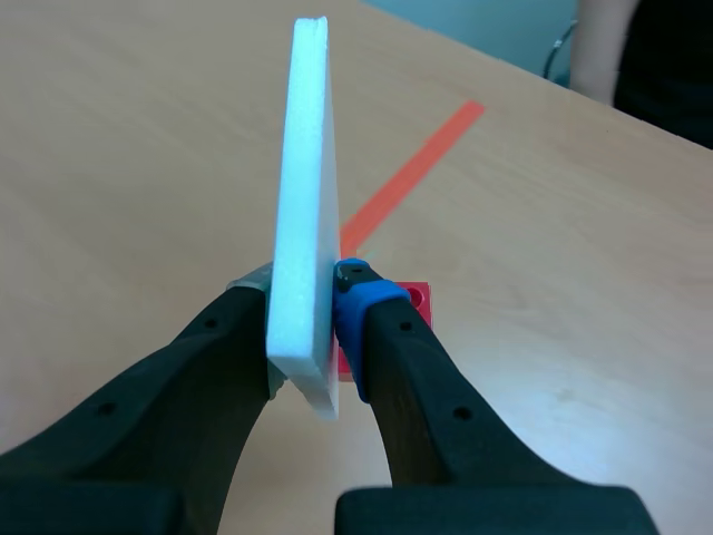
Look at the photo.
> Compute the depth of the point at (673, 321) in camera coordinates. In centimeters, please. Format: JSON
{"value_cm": 31.3}
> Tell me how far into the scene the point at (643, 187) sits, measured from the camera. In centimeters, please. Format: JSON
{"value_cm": 39.1}
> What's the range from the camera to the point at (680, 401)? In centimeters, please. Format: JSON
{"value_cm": 27.9}
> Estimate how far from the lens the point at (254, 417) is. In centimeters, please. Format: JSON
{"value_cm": 10.4}
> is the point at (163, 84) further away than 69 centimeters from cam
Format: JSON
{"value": false}
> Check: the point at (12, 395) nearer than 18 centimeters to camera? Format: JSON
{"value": false}
